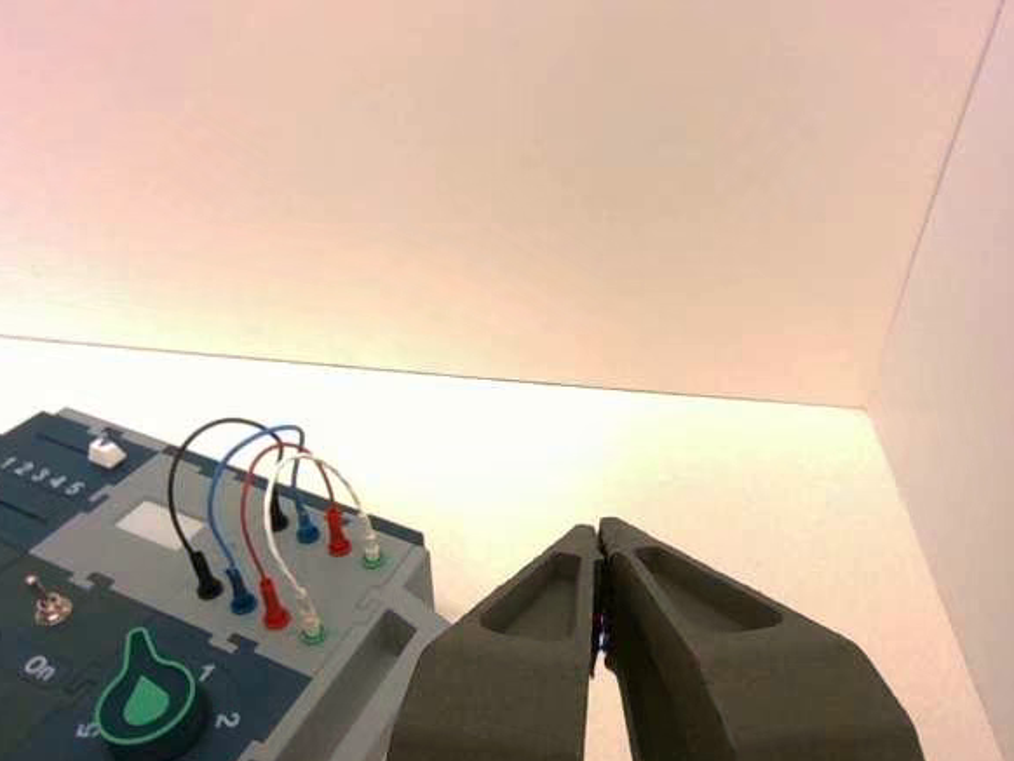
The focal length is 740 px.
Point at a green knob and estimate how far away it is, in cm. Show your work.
Position in the image: (152, 704)
Edge pixels: (115, 676), (188, 749)
Span in pixels = sqrt((188 - 115)**2 + (749 - 676)**2) = 103 px
Actual span ~ 4.9 cm
Distance = focal length * actual span / span in pixels = 740 * 4.9 / 103 = 35.2 cm
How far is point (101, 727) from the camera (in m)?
0.32
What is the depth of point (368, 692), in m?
0.38
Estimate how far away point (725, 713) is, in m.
0.07
